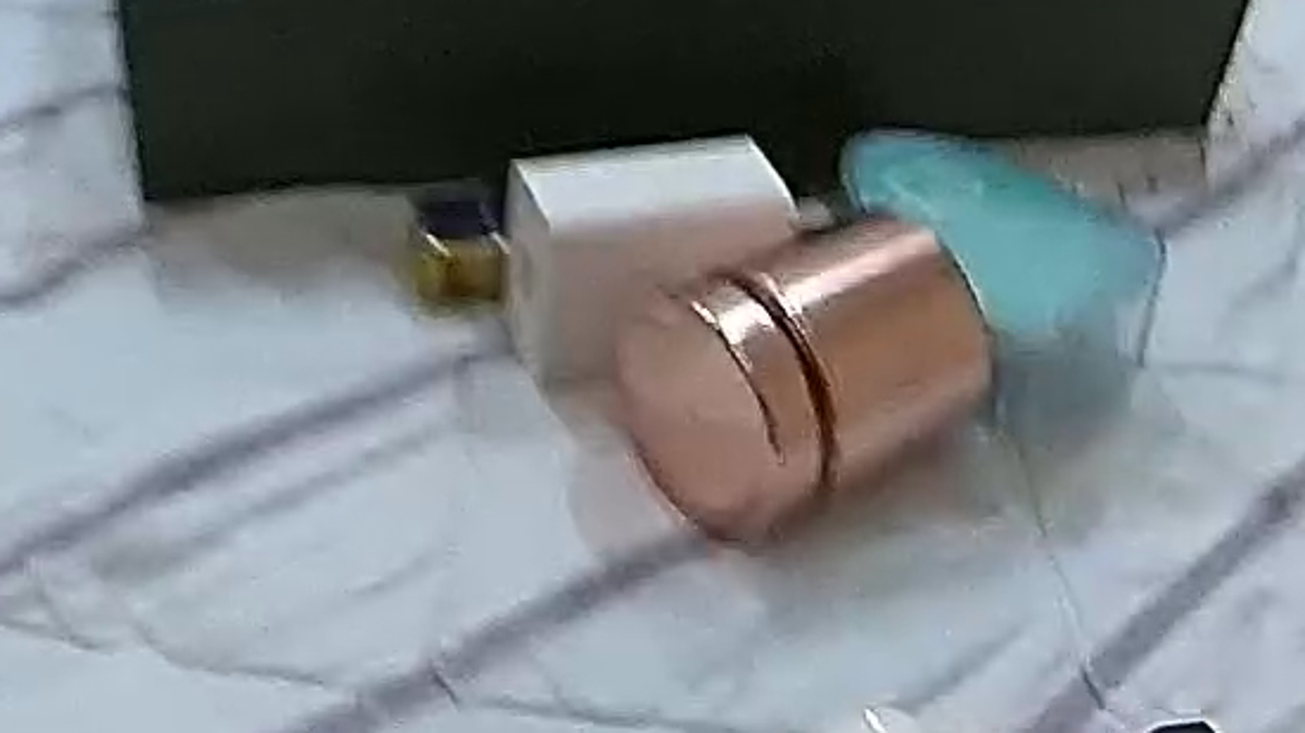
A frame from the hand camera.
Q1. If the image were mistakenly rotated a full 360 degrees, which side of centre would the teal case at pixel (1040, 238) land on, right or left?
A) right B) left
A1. A

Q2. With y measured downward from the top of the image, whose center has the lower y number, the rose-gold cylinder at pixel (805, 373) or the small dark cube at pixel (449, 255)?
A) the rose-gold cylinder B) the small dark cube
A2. B

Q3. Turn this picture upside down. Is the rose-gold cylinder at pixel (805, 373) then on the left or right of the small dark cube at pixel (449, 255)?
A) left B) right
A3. A

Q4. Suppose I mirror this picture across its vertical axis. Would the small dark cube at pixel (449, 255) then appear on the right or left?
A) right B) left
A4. A

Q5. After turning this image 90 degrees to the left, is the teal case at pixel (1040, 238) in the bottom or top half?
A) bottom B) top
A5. B

